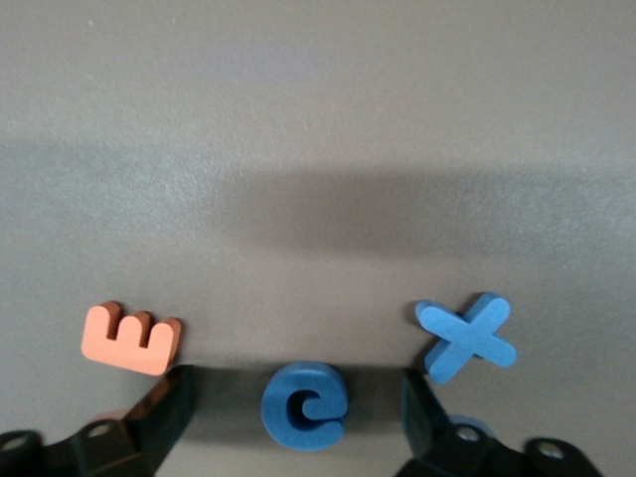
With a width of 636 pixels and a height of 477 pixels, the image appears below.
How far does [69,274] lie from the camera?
0.140 metres

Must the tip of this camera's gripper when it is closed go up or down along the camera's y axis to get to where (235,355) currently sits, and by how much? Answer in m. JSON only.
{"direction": "up", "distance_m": 0.020}

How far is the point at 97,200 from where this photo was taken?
13.7cm

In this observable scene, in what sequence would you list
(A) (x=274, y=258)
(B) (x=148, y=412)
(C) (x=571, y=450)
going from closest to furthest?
(C) (x=571, y=450) < (B) (x=148, y=412) < (A) (x=274, y=258)

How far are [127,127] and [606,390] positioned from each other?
20.3 cm

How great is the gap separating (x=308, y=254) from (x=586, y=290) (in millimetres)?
104

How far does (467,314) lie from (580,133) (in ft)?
0.248

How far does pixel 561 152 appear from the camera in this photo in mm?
136

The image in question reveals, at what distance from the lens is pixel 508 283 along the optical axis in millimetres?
142

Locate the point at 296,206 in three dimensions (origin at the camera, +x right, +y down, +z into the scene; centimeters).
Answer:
(-0.9, -1.3, 13.8)

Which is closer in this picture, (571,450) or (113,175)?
(571,450)

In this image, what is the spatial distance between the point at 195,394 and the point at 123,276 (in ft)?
0.170

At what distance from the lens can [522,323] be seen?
0.143 metres

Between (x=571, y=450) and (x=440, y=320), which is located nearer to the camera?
(x=571, y=450)

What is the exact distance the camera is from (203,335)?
5.64 inches

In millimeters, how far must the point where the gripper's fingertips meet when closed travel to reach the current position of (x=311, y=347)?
31

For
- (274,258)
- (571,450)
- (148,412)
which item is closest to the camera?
(571,450)

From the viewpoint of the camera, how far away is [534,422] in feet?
0.486

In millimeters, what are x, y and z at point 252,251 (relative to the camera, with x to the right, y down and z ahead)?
(-25, 3, 140)

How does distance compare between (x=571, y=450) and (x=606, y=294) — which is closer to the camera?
(x=571, y=450)

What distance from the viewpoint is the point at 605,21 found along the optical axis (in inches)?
5.15

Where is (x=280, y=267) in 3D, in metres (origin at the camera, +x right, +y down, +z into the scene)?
(-0.015, 0.009, 0.140)

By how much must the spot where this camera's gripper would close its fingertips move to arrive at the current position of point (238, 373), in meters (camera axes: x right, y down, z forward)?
(-0.021, -0.013, -0.019)

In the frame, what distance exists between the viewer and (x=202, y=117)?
134mm

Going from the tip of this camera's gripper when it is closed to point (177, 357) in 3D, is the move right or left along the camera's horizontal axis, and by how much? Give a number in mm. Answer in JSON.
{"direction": "left", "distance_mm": 44}

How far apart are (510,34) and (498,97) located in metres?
0.021
